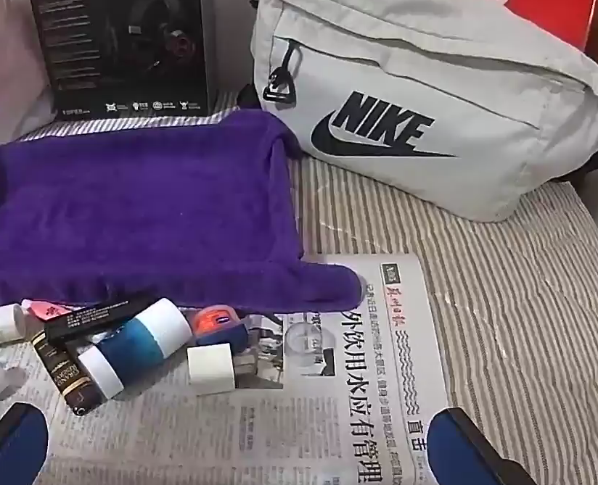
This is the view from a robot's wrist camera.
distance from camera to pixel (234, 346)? around 30.0 centimeters
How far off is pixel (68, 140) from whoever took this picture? around 44.1 centimeters
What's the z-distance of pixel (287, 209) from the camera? around 37.0 centimeters
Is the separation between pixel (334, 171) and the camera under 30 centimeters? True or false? false
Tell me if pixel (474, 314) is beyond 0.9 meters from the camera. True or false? false
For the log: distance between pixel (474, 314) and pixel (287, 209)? around 18.0 centimeters
